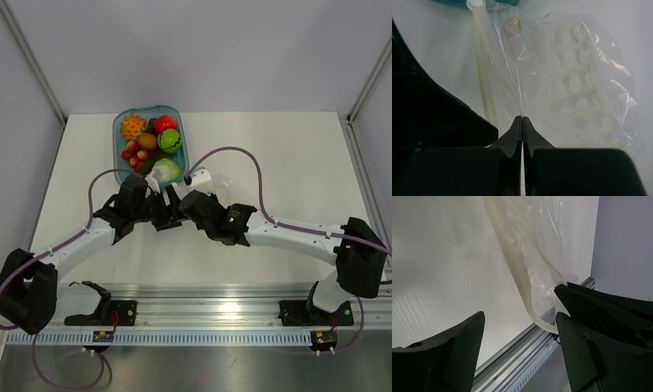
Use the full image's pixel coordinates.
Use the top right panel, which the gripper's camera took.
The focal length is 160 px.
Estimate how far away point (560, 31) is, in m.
0.298
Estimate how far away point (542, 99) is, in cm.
28.7
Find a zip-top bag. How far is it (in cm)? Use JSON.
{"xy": [571, 77], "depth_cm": 29.4}
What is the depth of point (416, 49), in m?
0.275
